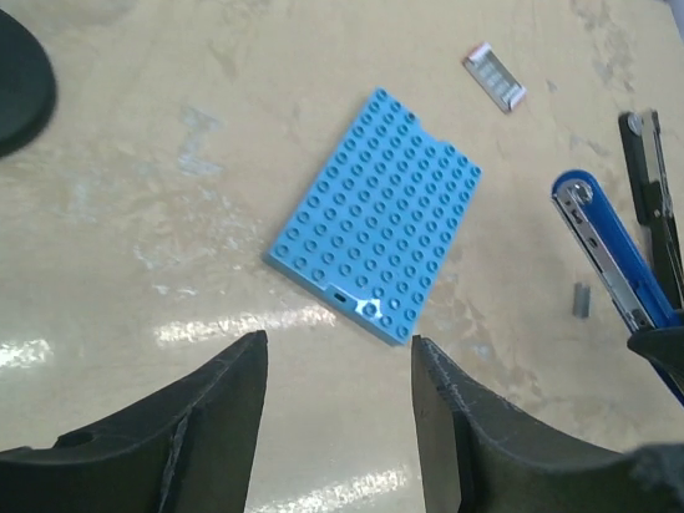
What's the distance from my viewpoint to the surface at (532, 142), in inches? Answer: 20.7 in, roughly.
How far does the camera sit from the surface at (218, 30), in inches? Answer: Maybe 15.9 in.
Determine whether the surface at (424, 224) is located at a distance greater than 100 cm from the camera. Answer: No.
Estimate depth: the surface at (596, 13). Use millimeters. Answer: The surface at (596, 13) sits about 648 mm away.
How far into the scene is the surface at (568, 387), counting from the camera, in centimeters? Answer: About 45.5 cm.
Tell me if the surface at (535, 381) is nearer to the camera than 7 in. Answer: No.
